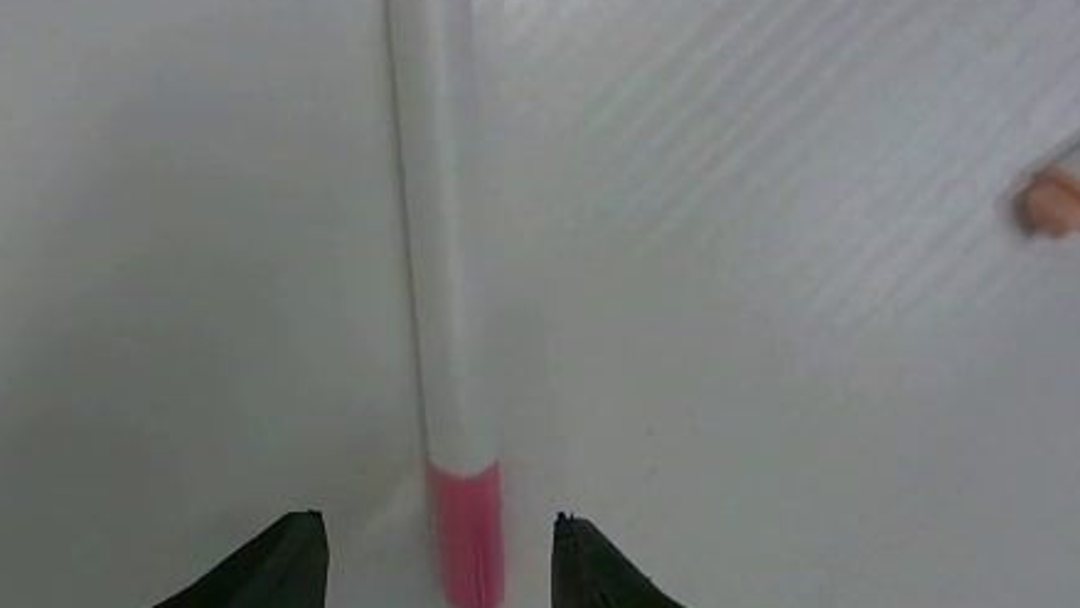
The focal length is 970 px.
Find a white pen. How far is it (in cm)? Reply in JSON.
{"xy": [429, 35], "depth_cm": 15.5}
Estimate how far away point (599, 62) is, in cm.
16.3
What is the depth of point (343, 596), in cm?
19.2
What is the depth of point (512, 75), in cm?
16.2
